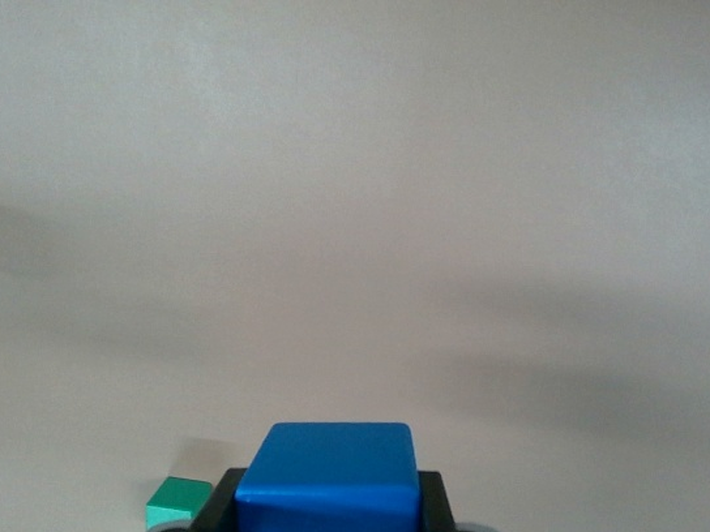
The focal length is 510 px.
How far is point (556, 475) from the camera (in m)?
0.51
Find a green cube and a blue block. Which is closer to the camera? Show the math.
Green cube: pixel (174, 501), depth ≈ 51.2 cm
Blue block: pixel (329, 523), depth ≈ 12.8 cm
Comparison: 12.8 < 51.2
Closer: blue block
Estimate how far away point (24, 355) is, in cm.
51.4
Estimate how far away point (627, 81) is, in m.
0.41
